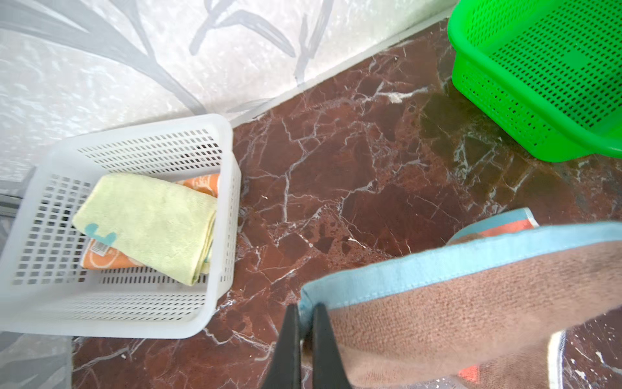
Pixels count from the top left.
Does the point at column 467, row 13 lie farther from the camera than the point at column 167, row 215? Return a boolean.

false

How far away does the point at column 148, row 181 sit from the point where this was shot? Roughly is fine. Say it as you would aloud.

thirty-nine centimetres

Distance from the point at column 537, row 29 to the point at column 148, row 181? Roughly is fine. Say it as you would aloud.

seventy centimetres

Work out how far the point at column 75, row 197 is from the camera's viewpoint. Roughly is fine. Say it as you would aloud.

thirty-nine centimetres

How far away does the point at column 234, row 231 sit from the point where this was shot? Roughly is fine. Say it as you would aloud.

thirty-five centimetres

